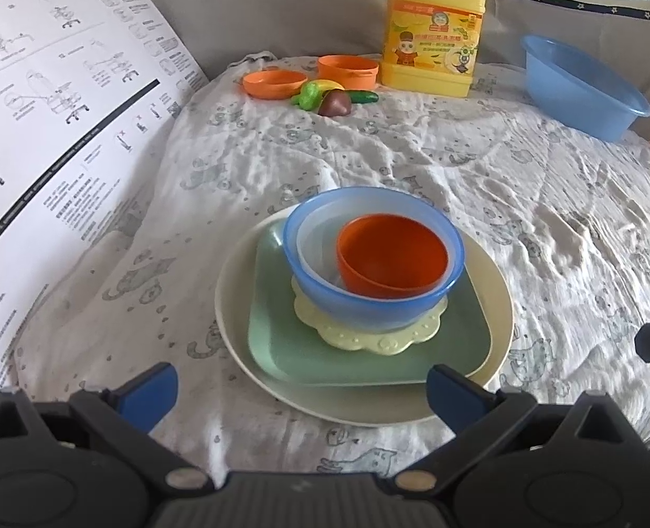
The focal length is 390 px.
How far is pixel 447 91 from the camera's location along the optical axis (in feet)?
1.827

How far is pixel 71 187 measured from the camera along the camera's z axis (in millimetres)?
311

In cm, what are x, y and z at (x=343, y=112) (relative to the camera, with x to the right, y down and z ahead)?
(2.6, -19.2, 47.0)

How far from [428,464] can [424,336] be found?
159mm

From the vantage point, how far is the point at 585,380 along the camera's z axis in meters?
0.206

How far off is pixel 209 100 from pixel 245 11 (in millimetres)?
268

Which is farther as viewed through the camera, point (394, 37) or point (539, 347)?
point (394, 37)

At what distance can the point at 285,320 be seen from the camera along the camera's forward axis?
0.758 feet

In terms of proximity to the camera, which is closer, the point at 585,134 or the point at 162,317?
the point at 162,317

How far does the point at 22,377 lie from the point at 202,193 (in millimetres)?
223

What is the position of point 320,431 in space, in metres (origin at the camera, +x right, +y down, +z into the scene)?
(-0.002, 0.083, 0.181)

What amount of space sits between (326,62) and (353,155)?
0.264 m

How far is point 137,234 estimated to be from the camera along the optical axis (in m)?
0.313

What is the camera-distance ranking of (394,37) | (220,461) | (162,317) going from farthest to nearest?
(394,37) > (162,317) > (220,461)

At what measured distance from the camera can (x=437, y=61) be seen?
0.525 metres

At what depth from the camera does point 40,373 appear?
0.209 meters

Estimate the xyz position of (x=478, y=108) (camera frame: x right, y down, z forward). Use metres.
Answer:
(0.233, -0.232, 0.522)

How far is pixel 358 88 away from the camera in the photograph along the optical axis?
1.732 feet

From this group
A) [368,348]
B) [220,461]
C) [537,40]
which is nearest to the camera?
[220,461]

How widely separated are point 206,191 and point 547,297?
1.008ft

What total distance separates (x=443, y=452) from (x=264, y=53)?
0.714 meters

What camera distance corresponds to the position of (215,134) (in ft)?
1.397

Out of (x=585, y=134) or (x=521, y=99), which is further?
(x=521, y=99)
